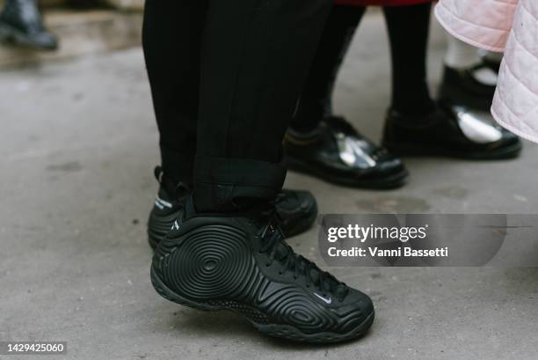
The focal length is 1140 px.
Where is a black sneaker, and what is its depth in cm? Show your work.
Location: (255, 277)
Endpoints: (163, 240), (369, 325)
Size in the image = sqrt((369 - 163)^2 + (325 - 240)^2) = 223 px
Real size ≈ 29.0 cm
Distance = focal length * real size / size in the image = 1140 * 29.0 / 223 = 148.3 cm
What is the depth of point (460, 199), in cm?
192.5
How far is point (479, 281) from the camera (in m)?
1.627
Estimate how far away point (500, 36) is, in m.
1.517
